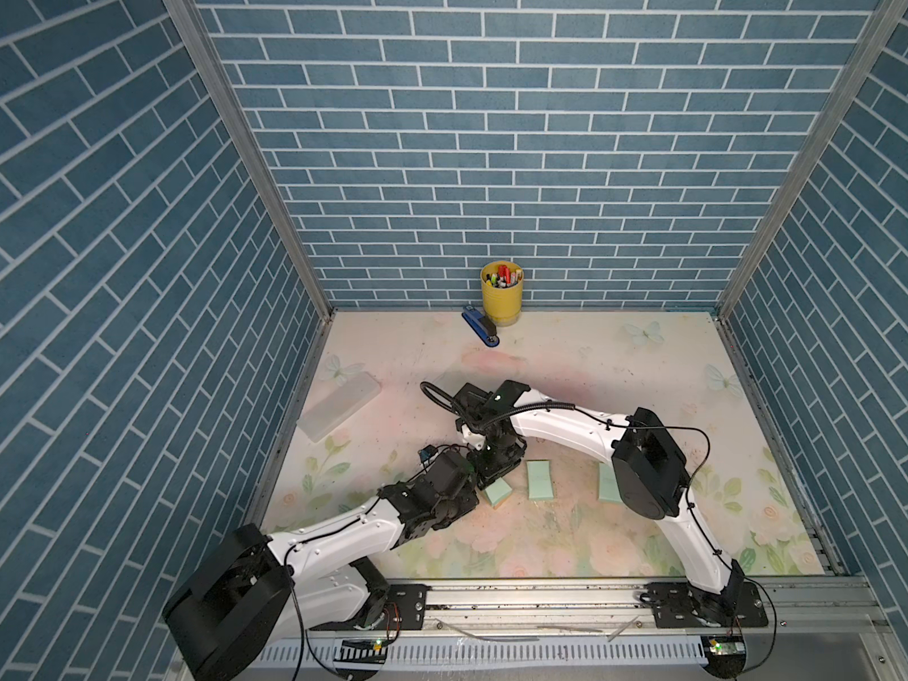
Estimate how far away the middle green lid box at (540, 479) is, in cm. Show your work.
Edges: (540, 458), (540, 500)
Physical size ≈ 8.6 cm
Apparent size = 500 - 458 = 42 px
Focal length ≈ 420 px
Distance = focal length · physical size / apparent size = 420 · 8.6 / 42 = 86.0 cm
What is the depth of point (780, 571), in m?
0.803
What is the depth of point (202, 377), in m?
0.771
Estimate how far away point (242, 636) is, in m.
0.403
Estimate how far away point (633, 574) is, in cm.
79.2
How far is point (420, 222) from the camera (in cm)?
104.7
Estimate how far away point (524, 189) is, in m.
0.980
